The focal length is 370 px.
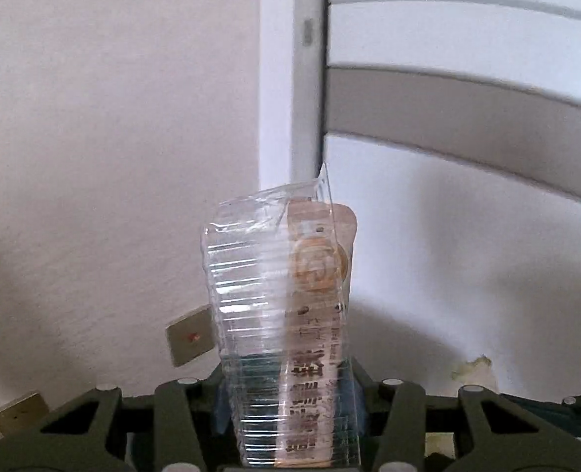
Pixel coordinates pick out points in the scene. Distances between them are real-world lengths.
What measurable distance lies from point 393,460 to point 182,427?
47mm

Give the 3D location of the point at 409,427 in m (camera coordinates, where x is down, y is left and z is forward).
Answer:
(0.043, -0.027, 0.074)

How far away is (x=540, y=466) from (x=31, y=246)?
0.502 metres

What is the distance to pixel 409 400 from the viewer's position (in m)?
0.087

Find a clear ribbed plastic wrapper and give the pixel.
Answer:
(279, 322)

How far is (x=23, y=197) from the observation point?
0.360 metres

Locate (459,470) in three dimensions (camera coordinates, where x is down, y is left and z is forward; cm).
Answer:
(4.4, -3.3, 5.5)

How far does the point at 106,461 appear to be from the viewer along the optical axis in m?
0.057

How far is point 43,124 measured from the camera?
352 millimetres

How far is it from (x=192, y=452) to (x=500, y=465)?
0.064 m

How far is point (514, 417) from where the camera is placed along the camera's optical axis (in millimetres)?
73

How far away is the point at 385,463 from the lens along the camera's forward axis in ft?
0.196

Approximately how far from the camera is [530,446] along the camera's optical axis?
5.8 centimetres

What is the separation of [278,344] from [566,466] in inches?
3.82

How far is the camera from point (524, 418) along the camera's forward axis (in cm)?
7.0
